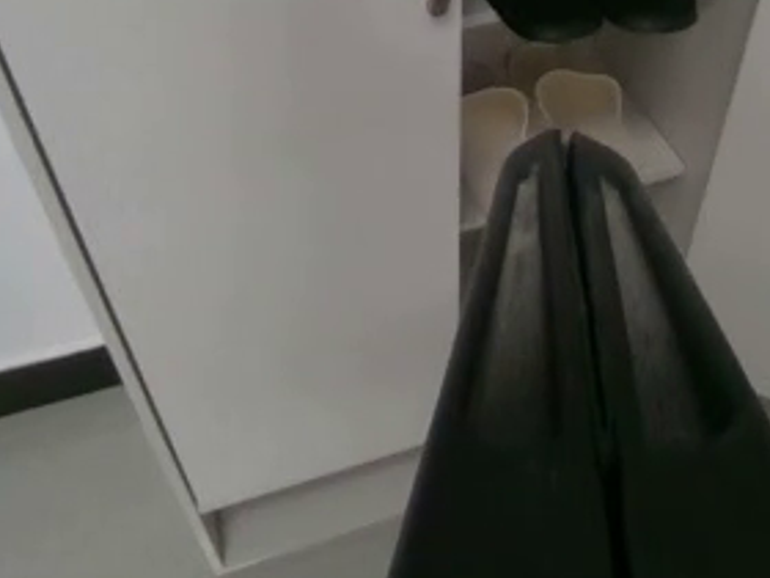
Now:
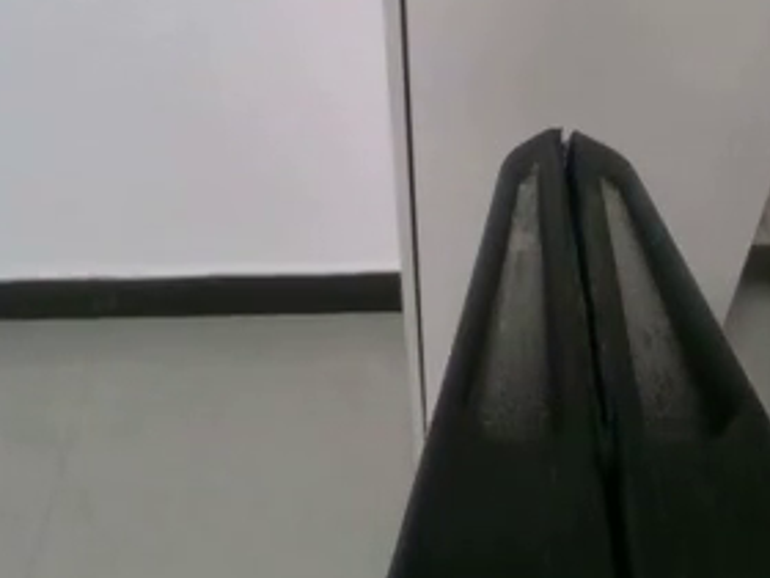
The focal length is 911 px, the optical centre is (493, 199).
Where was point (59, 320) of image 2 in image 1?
out of view
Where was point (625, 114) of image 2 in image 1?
[286, 133]
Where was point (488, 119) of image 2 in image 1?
[140, 168]
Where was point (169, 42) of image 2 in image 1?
out of view
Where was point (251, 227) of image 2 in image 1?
out of view
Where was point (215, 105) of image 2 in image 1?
out of view
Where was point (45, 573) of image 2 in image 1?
out of view
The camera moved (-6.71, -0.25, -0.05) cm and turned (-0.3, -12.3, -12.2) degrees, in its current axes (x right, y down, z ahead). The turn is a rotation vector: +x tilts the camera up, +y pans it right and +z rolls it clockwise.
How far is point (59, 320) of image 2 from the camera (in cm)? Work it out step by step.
Match in image 1: out of view, so can't triangulate
Depth ≈ 98.3 cm
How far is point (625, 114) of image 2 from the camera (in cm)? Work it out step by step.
Match in image 1: (286, 133)
Lens distortion: small
Corrected for the turn = (286, 133) rotated by (0.3, 12.3, 12.2) degrees = (502, 109)
Parallax in x = 502 - 625 = -123 px
Pixels from centre = 502 - 493 = 9 px
Depth = (focal length × move right - pixels from centre × move ahead) / parallax = (911 × (-6.71) - 9 × (-0.05)) / (-123) = (-6112.81 - (-0.45)) / (-123) = -6112.36 / (-123) = 49.7 cm
